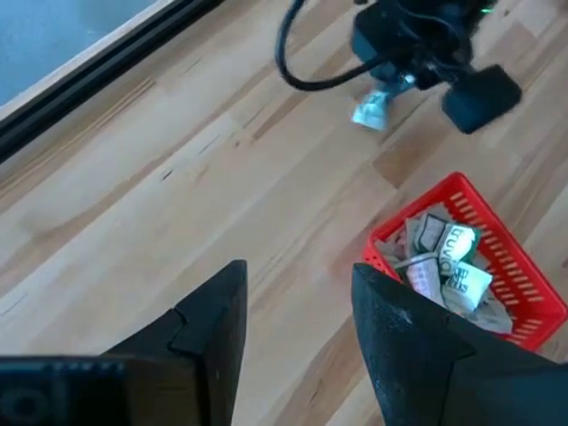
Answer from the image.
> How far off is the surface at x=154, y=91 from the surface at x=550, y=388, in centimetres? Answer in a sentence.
The distance from the surface at x=550, y=388 to the surface at x=154, y=91 is 39.3 cm.
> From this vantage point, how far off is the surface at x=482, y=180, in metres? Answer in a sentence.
The z-distance from the camera to the surface at x=482, y=180 is 0.414 m.
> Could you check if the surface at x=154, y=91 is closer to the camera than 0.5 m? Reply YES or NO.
YES.
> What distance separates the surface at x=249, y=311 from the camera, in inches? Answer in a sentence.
From the lens, the surface at x=249, y=311 is about 13.3 in away.
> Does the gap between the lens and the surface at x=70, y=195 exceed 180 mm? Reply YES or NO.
YES.
